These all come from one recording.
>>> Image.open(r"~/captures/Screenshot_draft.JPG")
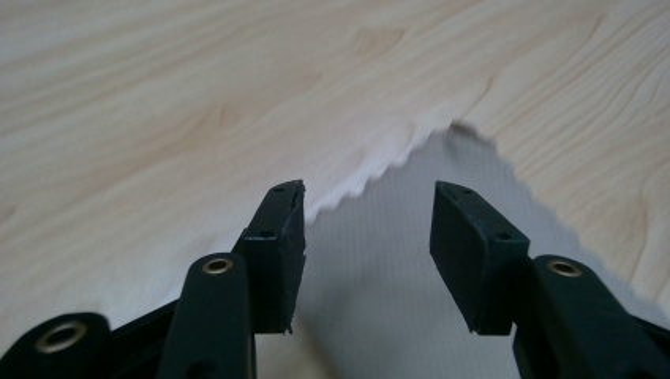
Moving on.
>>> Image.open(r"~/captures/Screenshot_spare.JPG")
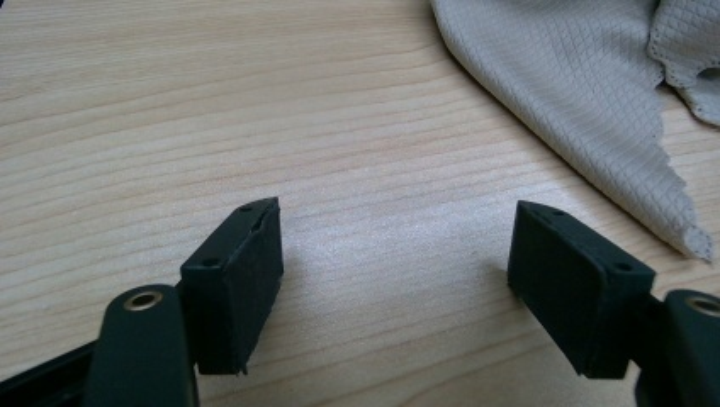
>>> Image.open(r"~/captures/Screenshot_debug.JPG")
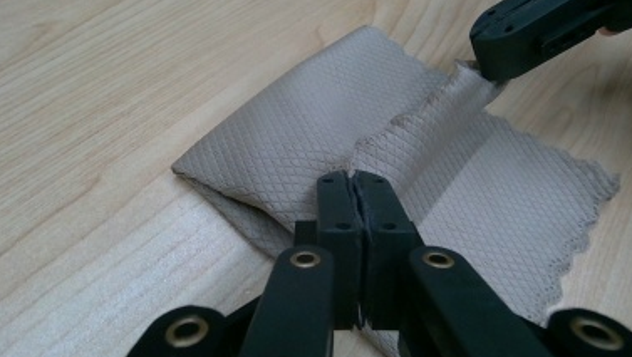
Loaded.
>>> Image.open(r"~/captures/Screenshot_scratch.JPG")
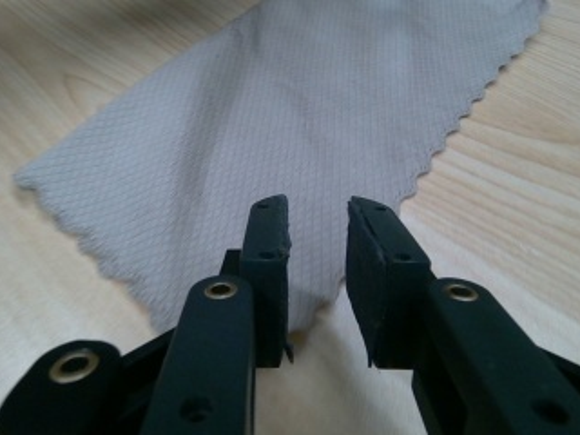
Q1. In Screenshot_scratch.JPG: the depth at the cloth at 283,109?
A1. about 175 mm

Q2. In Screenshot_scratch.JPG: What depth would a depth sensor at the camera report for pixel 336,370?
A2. about 116 mm

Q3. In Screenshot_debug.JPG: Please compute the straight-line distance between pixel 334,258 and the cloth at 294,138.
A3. about 60 mm

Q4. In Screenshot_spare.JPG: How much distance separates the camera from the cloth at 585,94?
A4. about 139 mm

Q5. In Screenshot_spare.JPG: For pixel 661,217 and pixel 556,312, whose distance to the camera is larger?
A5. pixel 661,217

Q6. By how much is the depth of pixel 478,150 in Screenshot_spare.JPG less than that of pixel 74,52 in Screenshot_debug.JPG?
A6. 47 mm

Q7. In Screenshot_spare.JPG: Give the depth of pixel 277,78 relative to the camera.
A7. about 144 mm

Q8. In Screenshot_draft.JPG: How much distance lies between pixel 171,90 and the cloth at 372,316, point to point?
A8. about 161 mm

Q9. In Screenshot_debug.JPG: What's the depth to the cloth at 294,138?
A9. about 128 mm

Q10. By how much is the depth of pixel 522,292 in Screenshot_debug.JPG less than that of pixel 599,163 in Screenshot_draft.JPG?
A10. 43 mm

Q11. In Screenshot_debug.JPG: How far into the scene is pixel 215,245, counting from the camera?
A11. about 131 mm

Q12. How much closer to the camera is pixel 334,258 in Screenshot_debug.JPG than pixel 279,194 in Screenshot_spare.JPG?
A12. 39 mm

